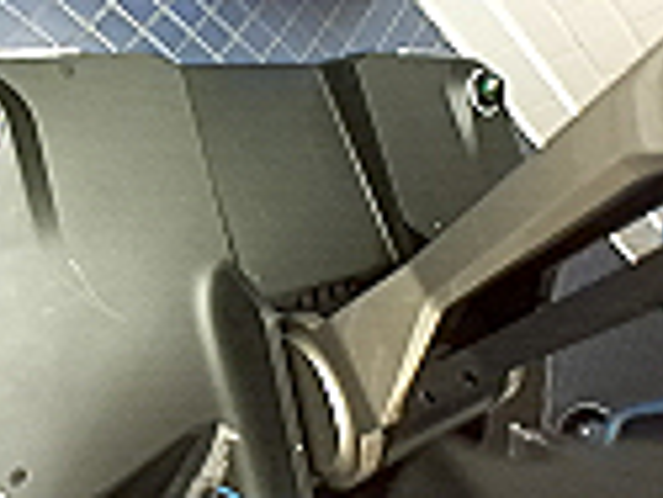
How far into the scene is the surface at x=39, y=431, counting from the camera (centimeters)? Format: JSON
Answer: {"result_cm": 28.1}
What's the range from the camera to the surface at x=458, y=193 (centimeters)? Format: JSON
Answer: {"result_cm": 54.6}
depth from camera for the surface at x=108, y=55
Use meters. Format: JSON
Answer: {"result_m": 0.368}
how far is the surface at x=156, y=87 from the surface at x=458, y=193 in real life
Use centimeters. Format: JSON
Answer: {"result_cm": 33.5}
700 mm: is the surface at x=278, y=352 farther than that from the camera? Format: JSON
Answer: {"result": false}
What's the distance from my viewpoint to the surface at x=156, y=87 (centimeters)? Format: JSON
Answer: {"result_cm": 38.3}
